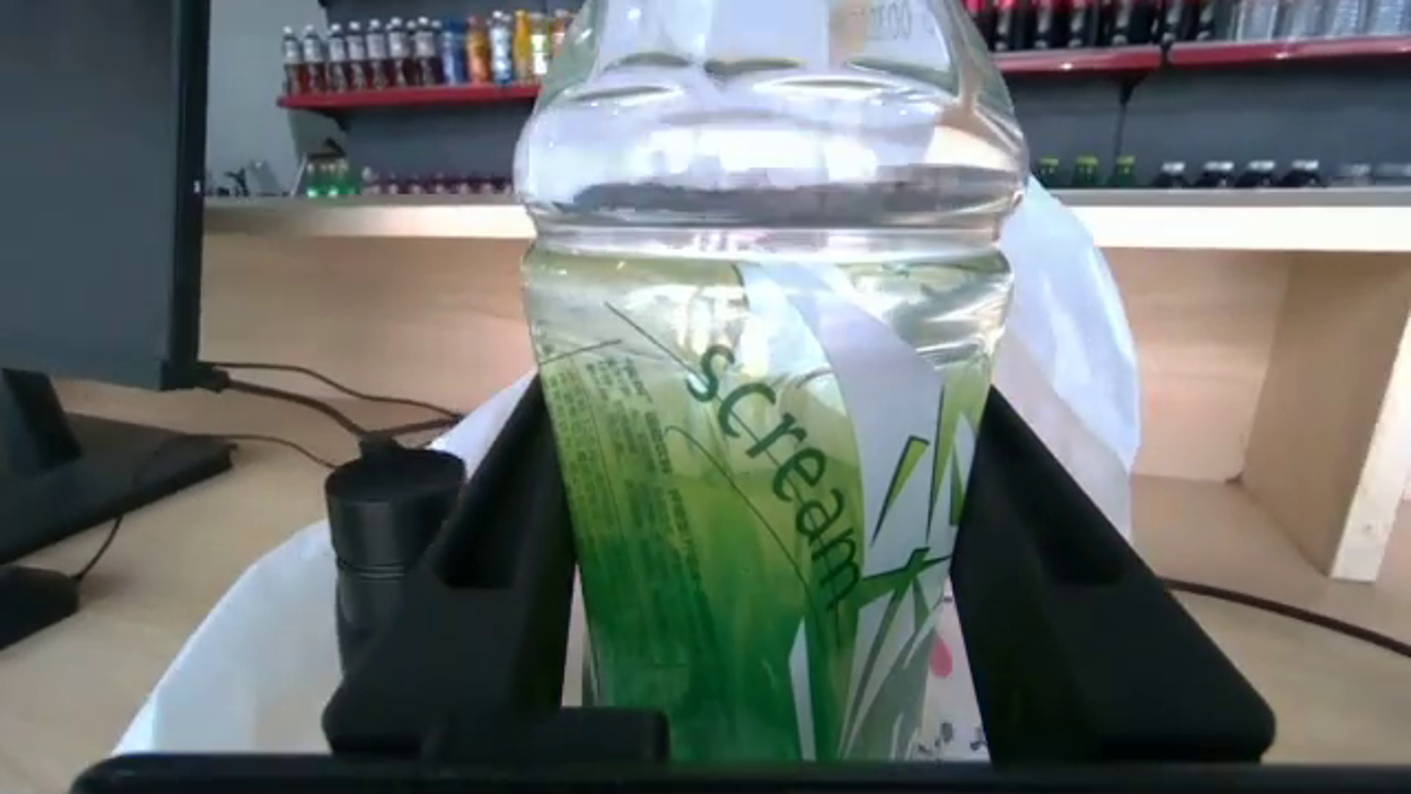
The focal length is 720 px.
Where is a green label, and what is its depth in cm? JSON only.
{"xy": [766, 431], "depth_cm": 8.0}
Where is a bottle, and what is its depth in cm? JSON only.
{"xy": [785, 276], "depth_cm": 7.7}
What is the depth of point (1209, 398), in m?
0.422
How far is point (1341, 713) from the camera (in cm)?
28.7
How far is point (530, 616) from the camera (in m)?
0.076
